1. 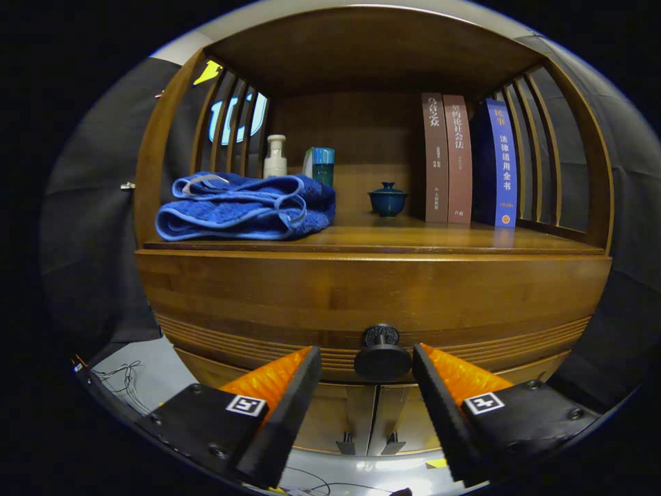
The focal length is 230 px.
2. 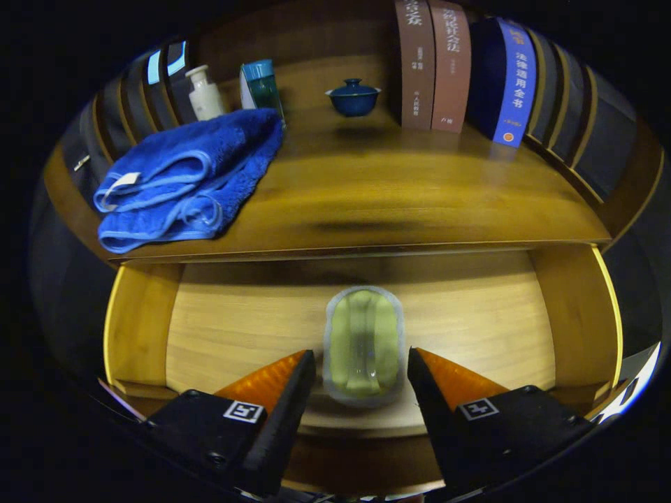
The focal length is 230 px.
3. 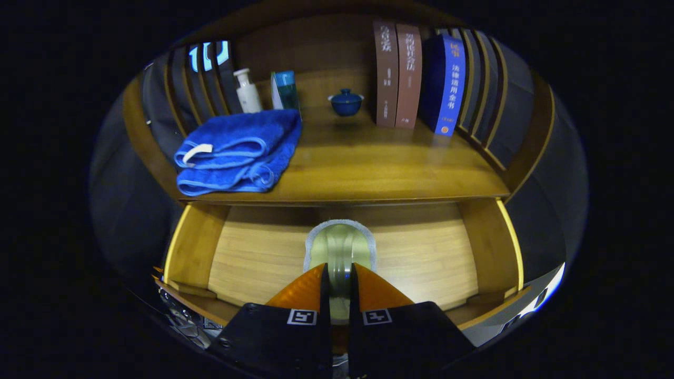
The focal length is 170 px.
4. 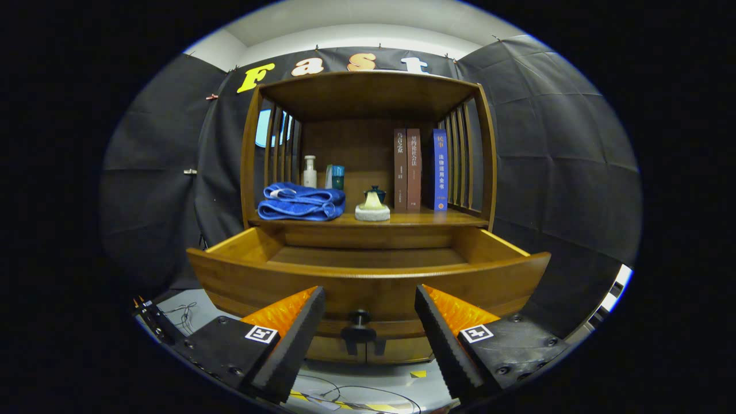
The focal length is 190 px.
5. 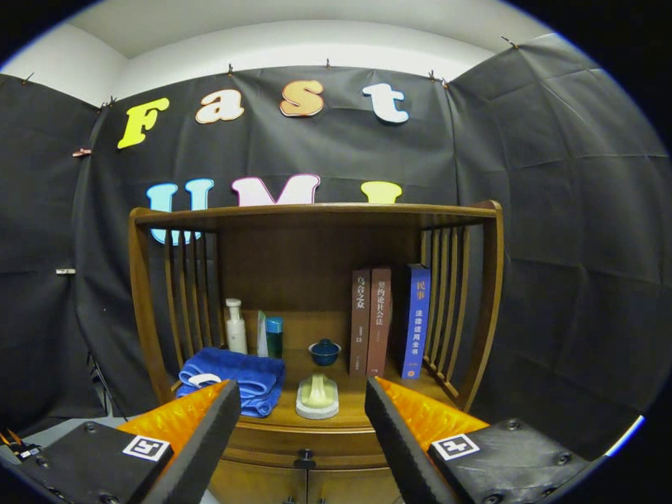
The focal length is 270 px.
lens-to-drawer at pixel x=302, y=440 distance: 31.7 cm
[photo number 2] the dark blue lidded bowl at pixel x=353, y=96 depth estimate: 22.2 cm
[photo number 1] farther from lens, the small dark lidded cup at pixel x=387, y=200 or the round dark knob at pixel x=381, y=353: the small dark lidded cup
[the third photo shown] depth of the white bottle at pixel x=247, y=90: 24.5 cm
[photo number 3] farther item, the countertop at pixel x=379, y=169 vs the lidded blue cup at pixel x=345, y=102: the lidded blue cup
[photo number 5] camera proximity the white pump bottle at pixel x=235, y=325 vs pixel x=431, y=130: the white pump bottle at pixel x=235, y=325
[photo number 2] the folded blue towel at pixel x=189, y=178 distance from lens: 13.4 cm
